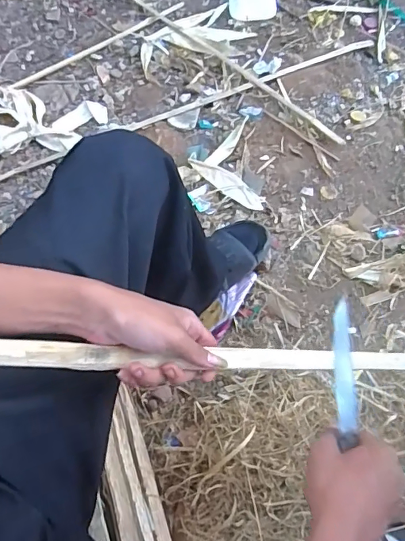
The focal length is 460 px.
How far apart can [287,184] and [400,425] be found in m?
0.54

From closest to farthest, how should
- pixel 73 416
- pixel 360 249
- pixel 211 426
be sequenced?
pixel 73 416, pixel 211 426, pixel 360 249

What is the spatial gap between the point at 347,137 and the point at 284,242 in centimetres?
31.0

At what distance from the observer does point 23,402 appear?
0.42 metres

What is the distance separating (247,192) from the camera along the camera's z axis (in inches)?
38.52

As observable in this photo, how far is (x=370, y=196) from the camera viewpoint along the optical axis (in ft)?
3.24

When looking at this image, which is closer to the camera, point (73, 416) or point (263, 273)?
point (73, 416)

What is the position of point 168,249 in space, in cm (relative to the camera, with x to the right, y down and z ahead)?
(-3.8, -2.5, 54.6)

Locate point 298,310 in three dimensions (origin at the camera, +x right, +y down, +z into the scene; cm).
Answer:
(19.1, 7.8, 89.0)

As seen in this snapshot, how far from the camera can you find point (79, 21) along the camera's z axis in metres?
1.24

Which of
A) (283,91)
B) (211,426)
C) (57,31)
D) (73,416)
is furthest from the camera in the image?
(57,31)

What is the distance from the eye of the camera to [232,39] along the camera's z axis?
117.9 centimetres

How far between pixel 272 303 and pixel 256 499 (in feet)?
1.14

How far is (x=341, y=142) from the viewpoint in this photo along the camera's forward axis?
1.04 metres

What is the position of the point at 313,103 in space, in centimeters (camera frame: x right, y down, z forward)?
(27.0, -39.9, 108.7)

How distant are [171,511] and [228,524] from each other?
10.0cm

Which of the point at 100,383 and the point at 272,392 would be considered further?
the point at 272,392

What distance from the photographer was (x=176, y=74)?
1.14 meters

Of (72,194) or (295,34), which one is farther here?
(295,34)

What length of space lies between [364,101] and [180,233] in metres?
0.79

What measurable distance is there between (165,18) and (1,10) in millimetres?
443

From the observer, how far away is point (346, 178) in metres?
1.01

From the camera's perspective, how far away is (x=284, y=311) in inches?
35.11
